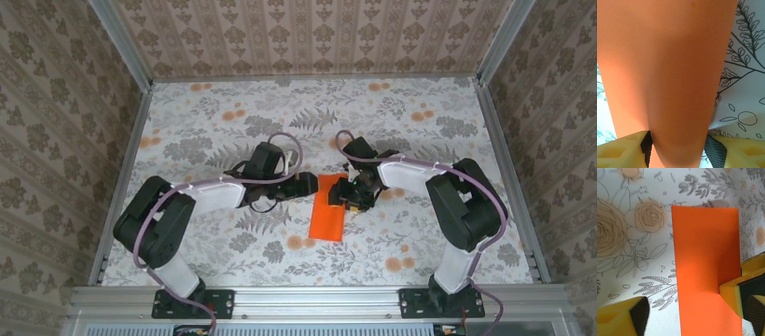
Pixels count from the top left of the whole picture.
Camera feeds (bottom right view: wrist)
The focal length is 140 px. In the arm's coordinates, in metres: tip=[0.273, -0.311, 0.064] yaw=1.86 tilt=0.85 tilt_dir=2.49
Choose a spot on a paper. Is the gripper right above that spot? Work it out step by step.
Paper: at (701, 262)
Where the gripper would land: (663, 289)
Gap right in the picture ≈ 0.044 m
Gap up in the picture ≈ 0.023 m
Picture right, in the arm's axes = (cos(yaw), sin(yaw)) = (cos(1.86), sin(1.86)) = (-0.285, 0.958)
Picture up, in the arm's axes = (-sin(yaw), cos(yaw)) = (-0.958, -0.285)
Move = gap right · picture right + gap up · picture up = 0.044 · (-0.285, 0.958) + 0.023 · (-0.958, -0.285) = (-0.035, 0.036) m
Target = tip + move = (0.273, -0.311) + (-0.035, 0.036) = (0.238, -0.275) m
Distance to move = √((-0.035)² + 0.036²) = 0.050 m
Lined up (within 0.02 m)? 0.050 ≥ 0.02, so no
